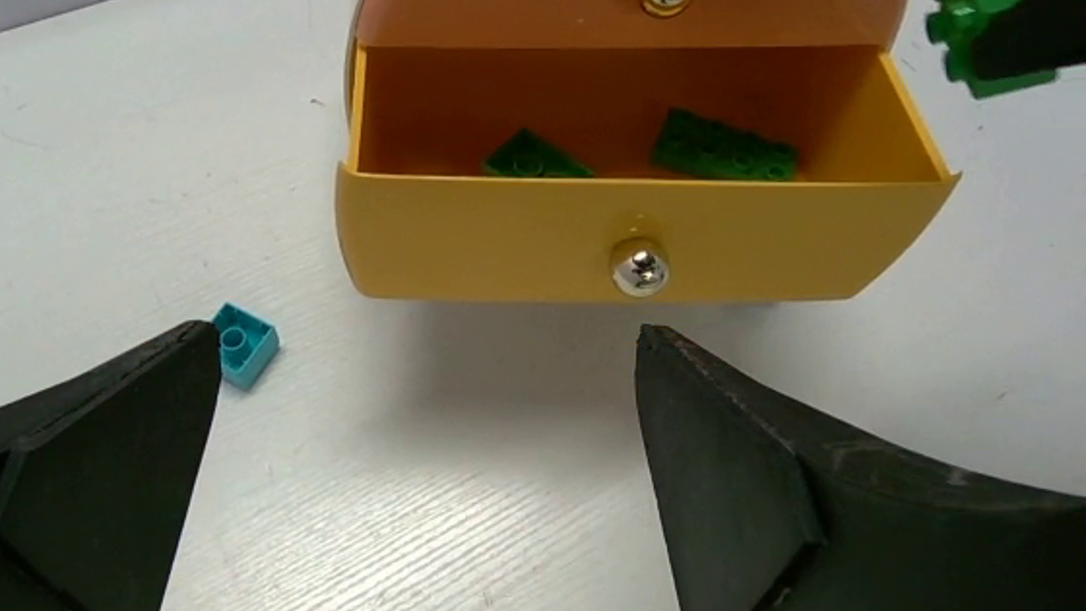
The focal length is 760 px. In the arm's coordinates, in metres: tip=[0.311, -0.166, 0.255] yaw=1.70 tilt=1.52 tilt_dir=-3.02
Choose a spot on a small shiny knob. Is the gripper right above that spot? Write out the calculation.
Small shiny knob: at (640, 268)
Where the gripper would land: (417, 606)
Error right in the image ≈ 0.079 m
Error up in the image ≈ 0.088 m
Image right, in the arm's axes = (cos(yaw), sin(yaw)) = (cos(1.70), sin(1.70)) = (-0.129, 0.992)
Image up, in the arm's axes = (-sin(yaw), cos(yaw)) = (-0.992, -0.129)
Move = error right × image right + error up × image up = 0.079 × (-0.129, 0.992) + 0.088 × (-0.992, -0.129) = (-0.097, 0.067) m
Goal = tip + move = (0.311, -0.166) + (-0.097, 0.067) = (0.214, -0.099) m
Distance to move = √((-0.097)² + 0.067²) = 0.118 m
Lined up (within 0.02 m)? 0.118 ≥ 0.02, so no
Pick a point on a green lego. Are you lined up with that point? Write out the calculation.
Green lego: at (695, 146)
Where the gripper would land: (417, 606)
Error right in the image ≈ 0.125 m
Error up in the image ≈ 0.178 m
Image right, in the arm's axes = (cos(yaw), sin(yaw)) = (cos(1.70), sin(1.70)) = (-0.129, 0.992)
Image up, in the arm's axes = (-sin(yaw), cos(yaw)) = (-0.992, -0.129)
Move = error right × image right + error up × image up = 0.125 × (-0.129, 0.992) + 0.178 × (-0.992, -0.129) = (-0.193, 0.101) m
Goal = tip + move = (0.311, -0.166) + (-0.193, 0.101) = (0.118, -0.065) m
Distance to move = √((-0.193)² + 0.101²) = 0.218 m
Lined up (within 0.02 m)? 0.218 ≥ 0.02, so no
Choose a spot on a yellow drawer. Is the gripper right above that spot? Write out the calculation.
Yellow drawer: at (433, 229)
Where the gripper would land: (417, 606)
Error right in the image ≈ 0.003 m
Error up in the image ≈ 0.099 m
Image right, in the arm's axes = (cos(yaw), sin(yaw)) = (cos(1.70), sin(1.70)) = (-0.129, 0.992)
Image up, in the arm's axes = (-sin(yaw), cos(yaw)) = (-0.992, -0.129)
Move = error right × image right + error up × image up = 0.003 × (-0.129, 0.992) + 0.099 × (-0.992, -0.129) = (-0.099, -0.010) m
Goal = tip + move = (0.311, -0.166) + (-0.099, -0.010) = (0.212, -0.176) m
Distance to move = √((-0.099)² + (-0.010)²) = 0.100 m
Lined up (within 0.02 m)? 0.100 ≥ 0.02, so no
